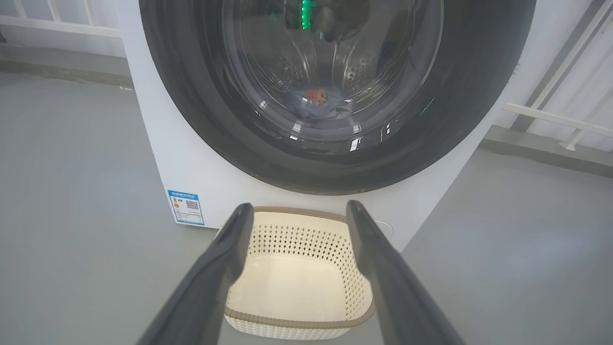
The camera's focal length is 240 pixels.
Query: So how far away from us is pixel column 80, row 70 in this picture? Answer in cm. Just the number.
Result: 99.0
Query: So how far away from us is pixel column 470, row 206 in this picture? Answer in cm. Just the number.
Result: 83.3
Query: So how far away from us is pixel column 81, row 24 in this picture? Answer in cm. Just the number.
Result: 101.0
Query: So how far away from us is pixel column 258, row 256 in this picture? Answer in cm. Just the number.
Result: 55.2
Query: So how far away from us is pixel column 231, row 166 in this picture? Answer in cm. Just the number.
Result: 45.3
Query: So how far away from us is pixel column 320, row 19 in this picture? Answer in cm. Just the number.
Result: 31.8
